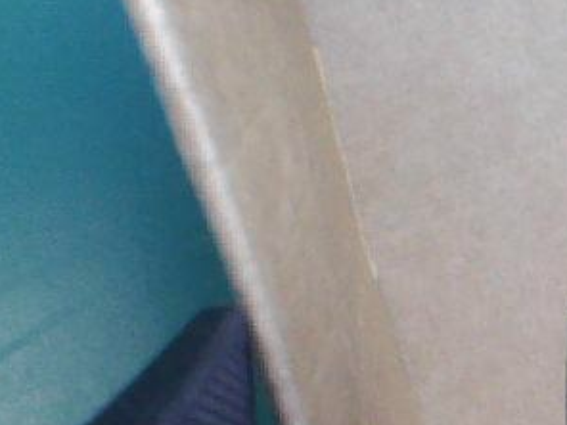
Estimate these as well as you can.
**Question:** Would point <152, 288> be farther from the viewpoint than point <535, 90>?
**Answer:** yep

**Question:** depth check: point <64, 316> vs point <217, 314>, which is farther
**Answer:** point <64, 316>

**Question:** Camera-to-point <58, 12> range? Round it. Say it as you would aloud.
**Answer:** twenty-three centimetres

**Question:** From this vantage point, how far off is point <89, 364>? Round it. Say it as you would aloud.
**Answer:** twenty-four centimetres

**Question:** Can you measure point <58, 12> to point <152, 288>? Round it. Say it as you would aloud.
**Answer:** seven centimetres

